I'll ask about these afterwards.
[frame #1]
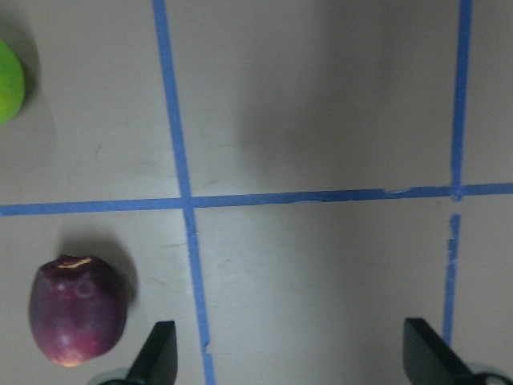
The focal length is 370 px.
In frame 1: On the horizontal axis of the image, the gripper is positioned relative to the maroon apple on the right.
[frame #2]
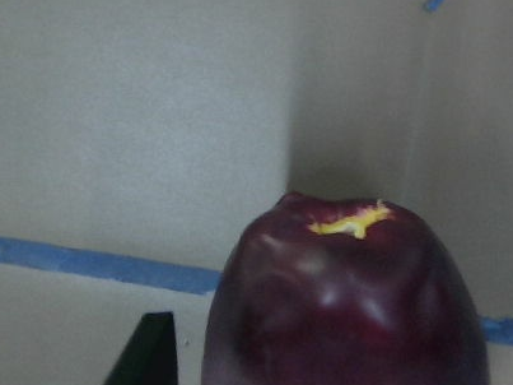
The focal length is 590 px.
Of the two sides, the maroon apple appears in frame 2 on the right.
